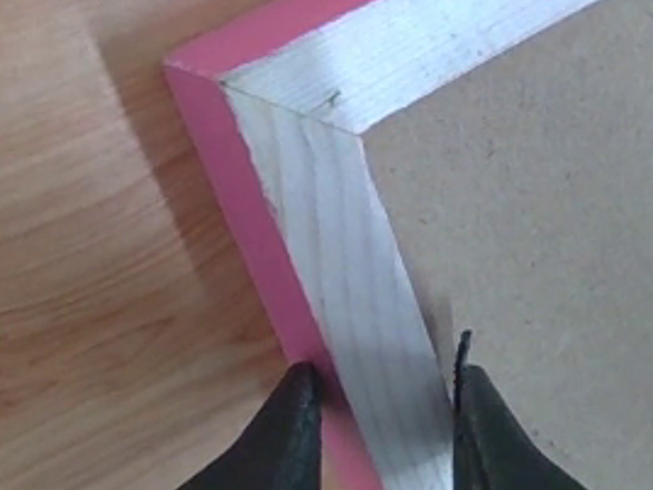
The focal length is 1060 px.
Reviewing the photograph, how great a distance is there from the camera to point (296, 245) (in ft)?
0.445

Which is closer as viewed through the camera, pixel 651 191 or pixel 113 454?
pixel 113 454

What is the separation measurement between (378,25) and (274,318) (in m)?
0.044

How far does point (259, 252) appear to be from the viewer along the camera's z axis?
141mm

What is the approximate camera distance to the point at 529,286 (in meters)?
0.165

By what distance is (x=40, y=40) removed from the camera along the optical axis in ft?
0.411

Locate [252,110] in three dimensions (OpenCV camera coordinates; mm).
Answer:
(-9, -16, 127)

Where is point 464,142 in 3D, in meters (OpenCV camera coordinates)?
(0.020, -0.015, 0.150)

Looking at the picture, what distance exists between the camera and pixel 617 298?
0.174m

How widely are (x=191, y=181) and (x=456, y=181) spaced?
0.039m

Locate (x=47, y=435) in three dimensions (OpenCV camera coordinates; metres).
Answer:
(-0.036, 0.025, 0.140)

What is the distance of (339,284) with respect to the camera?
140 millimetres

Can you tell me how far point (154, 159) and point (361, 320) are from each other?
0.035 m

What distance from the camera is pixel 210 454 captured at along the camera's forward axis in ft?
0.501

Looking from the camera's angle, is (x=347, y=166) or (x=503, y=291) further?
(x=503, y=291)

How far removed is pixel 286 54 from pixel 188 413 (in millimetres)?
53

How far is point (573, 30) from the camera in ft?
0.504

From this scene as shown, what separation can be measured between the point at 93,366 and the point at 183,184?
0.027 metres

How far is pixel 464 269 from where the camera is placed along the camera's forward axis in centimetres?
15.7

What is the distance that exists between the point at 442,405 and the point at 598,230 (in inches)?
1.55
